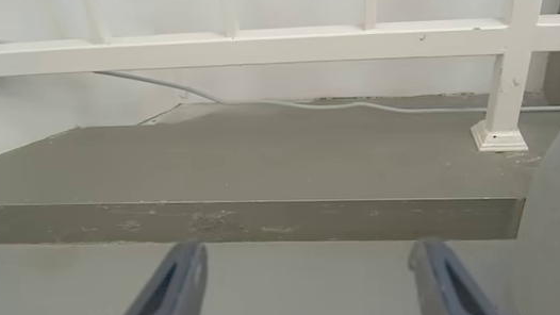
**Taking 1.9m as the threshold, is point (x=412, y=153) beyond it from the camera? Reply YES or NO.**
NO

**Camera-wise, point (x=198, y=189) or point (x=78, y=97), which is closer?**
point (x=198, y=189)

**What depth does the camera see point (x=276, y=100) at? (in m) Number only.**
1.047

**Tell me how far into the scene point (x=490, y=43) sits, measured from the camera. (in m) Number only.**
0.739

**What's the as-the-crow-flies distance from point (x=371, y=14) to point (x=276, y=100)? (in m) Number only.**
0.341

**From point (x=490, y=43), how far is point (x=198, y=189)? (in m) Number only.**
0.469

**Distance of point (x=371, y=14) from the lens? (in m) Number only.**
0.746

